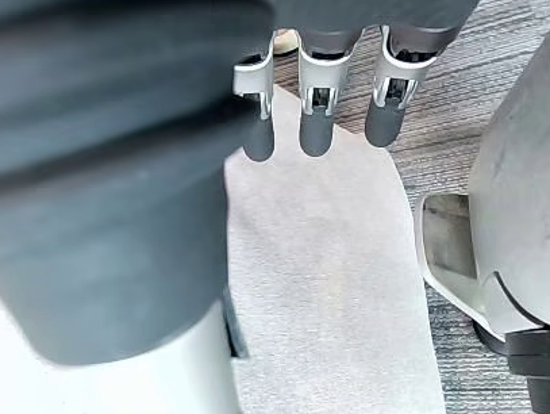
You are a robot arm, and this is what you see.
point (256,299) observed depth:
220 millimetres
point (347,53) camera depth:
132 millimetres
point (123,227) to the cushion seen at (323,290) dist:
214 millimetres
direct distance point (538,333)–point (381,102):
116 millimetres
